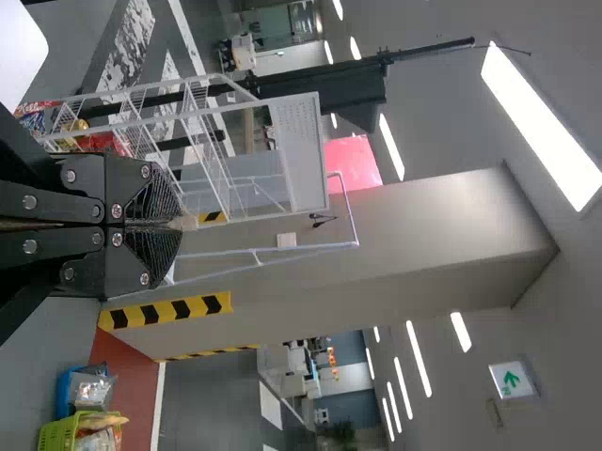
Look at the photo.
Which has the larger distance to the camera, the point at (111,18) or the point at (190,236)?
A: the point at (111,18)
B: the point at (190,236)
A

Which is further into the scene, the point at (506,152) or the point at (482,264)?
A: the point at (506,152)
B: the point at (482,264)
A

Range to the point at (52,21)?
A: 23.9 feet
B: 13.1 feet
C: 7.2 feet
C

how far is the point at (111,18) from the point at (570,212) in real life
A: 11.6 feet
B: 16.5 feet
C: 23.3 feet
D: 33.1 feet
A

Given the point at (150,346) and the point at (570,212), return the one farther from the camera.
A: the point at (150,346)
B: the point at (570,212)
A

